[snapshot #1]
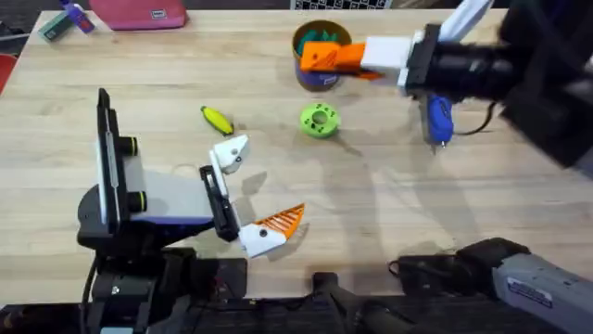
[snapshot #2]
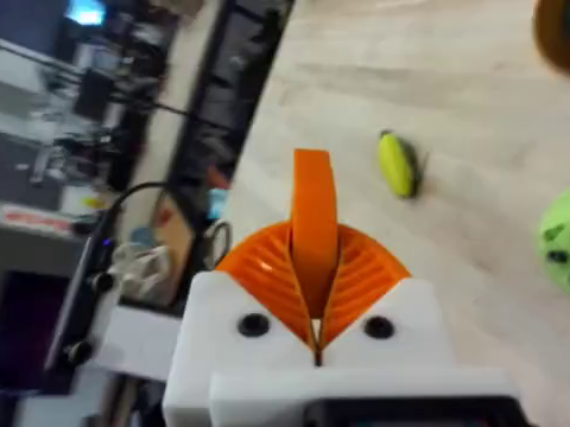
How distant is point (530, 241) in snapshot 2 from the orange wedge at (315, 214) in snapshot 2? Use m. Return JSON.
{"estimate_m": 0.259}
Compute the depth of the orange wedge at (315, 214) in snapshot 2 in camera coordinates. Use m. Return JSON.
{"estimate_m": 0.179}
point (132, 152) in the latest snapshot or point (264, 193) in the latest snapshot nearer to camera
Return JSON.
{"estimate": "point (264, 193) in the latest snapshot"}
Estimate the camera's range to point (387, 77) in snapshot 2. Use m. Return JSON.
{"estimate_m": 0.583}
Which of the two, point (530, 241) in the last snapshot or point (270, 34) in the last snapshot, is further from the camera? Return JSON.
{"estimate": "point (270, 34) in the last snapshot"}
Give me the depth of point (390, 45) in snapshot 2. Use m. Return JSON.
{"estimate_m": 0.597}
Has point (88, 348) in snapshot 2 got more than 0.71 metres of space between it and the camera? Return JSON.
{"estimate": false}
